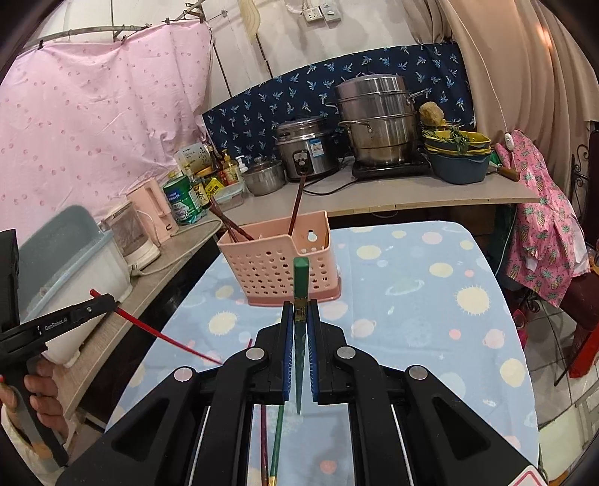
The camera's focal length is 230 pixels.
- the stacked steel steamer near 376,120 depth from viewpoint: 626 mm
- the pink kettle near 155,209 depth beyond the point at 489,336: 500 mm
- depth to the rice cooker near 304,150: 856 mm
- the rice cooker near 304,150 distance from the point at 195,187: 553 mm
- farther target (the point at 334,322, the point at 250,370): The point at 334,322
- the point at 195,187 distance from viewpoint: 1014 mm
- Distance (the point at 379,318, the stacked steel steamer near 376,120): 608 mm
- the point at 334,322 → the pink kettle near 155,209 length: 755 mm
